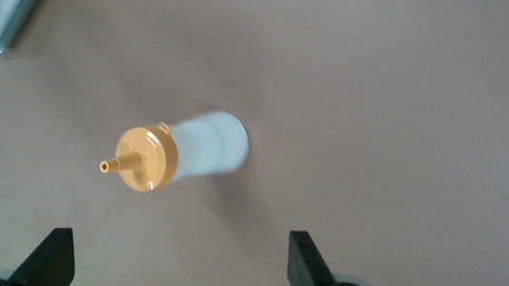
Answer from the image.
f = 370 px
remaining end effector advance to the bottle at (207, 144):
0.188 meters
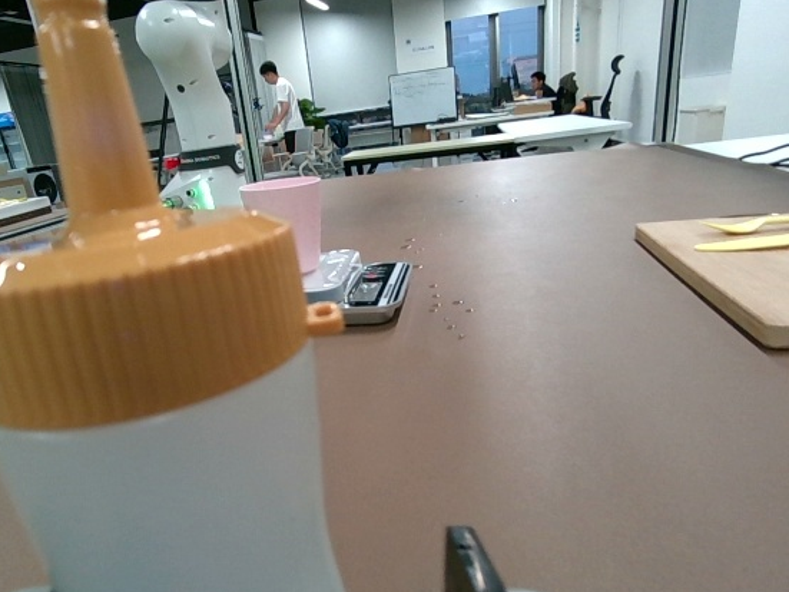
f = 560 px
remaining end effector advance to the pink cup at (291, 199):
0.357 meters
